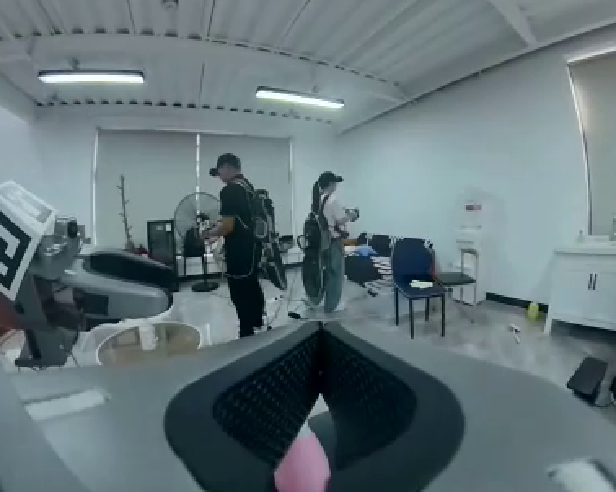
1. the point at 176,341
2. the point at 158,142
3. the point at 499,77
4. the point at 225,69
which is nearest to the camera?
the point at 176,341

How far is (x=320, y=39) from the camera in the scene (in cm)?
187.9

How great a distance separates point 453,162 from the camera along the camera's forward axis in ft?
8.35

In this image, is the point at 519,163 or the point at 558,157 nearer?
the point at 558,157

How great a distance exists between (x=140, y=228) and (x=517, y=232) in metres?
5.07

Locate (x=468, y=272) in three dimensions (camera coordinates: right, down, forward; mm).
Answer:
(1668, 332, 2308)

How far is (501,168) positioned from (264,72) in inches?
115.15

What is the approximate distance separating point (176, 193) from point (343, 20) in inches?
135.59

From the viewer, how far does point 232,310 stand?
2.83 meters

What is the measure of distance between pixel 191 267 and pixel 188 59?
3.03m

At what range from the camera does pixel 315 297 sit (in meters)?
2.66

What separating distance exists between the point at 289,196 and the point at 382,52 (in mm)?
2890

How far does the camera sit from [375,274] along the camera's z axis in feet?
10.31

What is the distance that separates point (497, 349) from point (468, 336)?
0.938ft

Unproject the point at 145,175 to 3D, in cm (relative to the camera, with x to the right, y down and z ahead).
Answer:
(-263.3, -105.0, 351.4)

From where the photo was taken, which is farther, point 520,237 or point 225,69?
point 225,69

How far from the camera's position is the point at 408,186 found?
3.24 meters

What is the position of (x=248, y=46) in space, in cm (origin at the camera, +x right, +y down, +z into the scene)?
(-63.9, -194.7, 194.4)

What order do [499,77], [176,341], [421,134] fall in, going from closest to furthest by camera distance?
[176,341], [499,77], [421,134]

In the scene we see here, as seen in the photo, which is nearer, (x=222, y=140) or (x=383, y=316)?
(x=383, y=316)

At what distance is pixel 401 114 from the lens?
311.7 cm

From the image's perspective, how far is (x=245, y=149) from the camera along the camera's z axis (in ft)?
13.19

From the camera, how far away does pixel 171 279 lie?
0.28 metres
